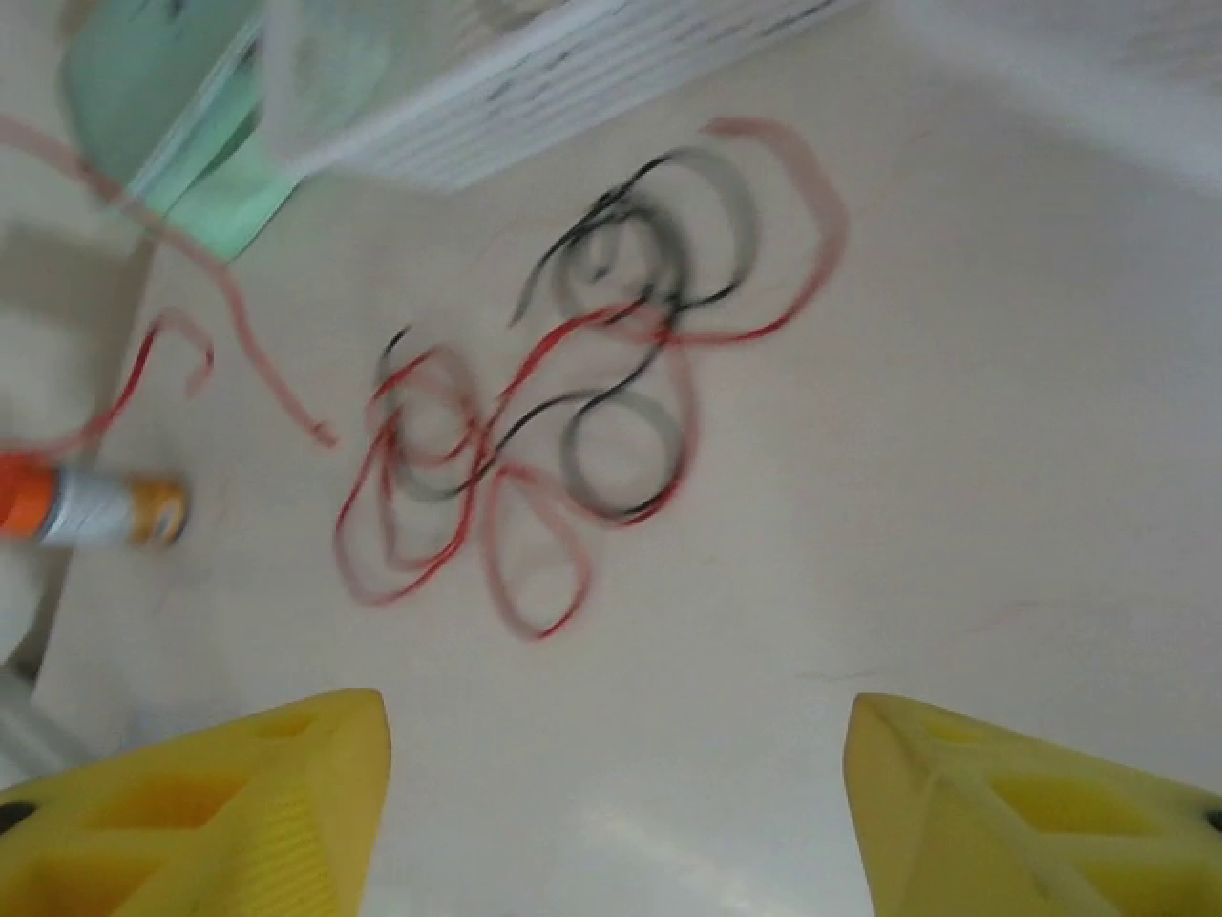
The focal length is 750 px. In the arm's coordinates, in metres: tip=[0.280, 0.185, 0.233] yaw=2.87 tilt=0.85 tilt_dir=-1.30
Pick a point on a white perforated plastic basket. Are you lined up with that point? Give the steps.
White perforated plastic basket: at (430, 94)
Spot straight below the gripper: (916, 665)
Error right in the picture ≈ -0.158 m
Error up in the picture ≈ 0.235 m
Picture right, in the arm's axes = (cos(yaw), sin(yaw)) = (cos(2.87), sin(2.87)) = (-0.963, 0.268)
Picture up, in the arm's axes = (-sin(yaw), cos(yaw)) = (-0.268, -0.963)
Move = error right × picture right + error up × picture up = -0.158 × (-0.963, 0.268) + 0.235 × (-0.268, -0.963) = (0.089, -0.269) m
New position = tip + move = (0.280, 0.185) + (0.089, -0.269) = (0.369, -0.084) m
Distance to move = √(0.089² + (-0.269)²) = 0.283 m
Lined up (within 0.02 m)? 0.283 ≥ 0.02, so no
